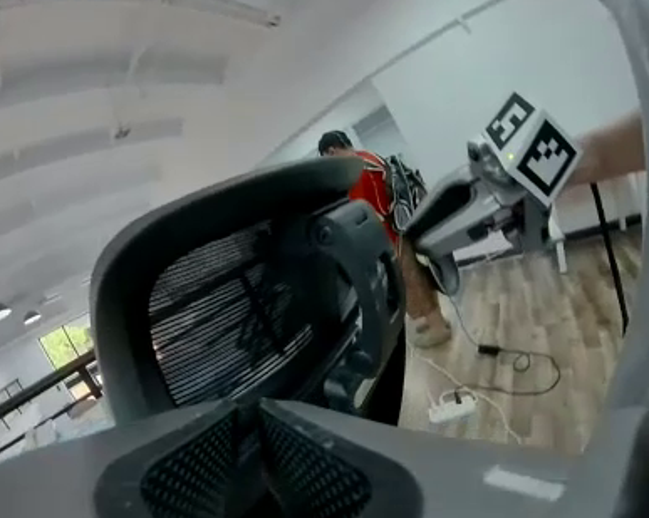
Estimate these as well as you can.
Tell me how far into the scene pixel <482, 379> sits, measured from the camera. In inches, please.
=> It's 48.9 in away.
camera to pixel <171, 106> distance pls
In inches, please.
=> It's about 118.9 in away.
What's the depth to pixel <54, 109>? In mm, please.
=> Its depth is about 1653 mm.
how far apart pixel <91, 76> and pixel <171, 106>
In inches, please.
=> approx 56.1 in
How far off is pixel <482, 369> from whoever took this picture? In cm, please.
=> 131.0 cm, roughly.
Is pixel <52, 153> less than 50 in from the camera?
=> Nope
